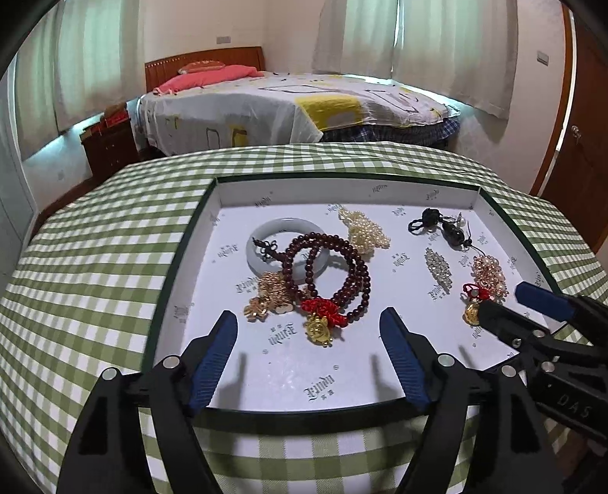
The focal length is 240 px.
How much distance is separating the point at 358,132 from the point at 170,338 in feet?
2.09

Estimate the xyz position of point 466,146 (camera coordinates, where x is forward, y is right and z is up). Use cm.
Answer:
(127.4, 113.5, 71.9)

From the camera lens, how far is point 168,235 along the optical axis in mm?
215

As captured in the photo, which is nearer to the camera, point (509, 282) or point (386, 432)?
point (386, 432)

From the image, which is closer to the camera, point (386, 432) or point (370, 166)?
point (386, 432)

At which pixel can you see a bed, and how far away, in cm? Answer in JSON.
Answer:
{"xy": [291, 106], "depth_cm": 44.6}

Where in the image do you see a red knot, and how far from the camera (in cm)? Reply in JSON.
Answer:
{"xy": [325, 309], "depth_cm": 14.0}

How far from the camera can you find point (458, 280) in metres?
0.17

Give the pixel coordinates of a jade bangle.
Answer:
(267, 234)

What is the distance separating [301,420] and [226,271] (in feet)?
0.40

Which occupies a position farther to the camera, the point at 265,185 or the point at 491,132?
the point at 491,132

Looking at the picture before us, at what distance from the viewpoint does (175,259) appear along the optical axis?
14.6cm

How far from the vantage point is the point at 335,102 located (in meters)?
0.50

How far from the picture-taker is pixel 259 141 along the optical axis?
1.835 ft

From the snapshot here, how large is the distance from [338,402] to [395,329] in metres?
0.06

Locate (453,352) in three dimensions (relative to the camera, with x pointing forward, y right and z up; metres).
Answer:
(0.129, 0.103, -0.073)

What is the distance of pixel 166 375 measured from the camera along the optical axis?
0.203 feet

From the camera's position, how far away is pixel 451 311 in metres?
0.15

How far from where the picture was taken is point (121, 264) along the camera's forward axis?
18.4 cm

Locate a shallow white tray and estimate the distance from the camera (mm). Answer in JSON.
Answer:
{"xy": [291, 396], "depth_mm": 114}

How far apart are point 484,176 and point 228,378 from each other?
598mm
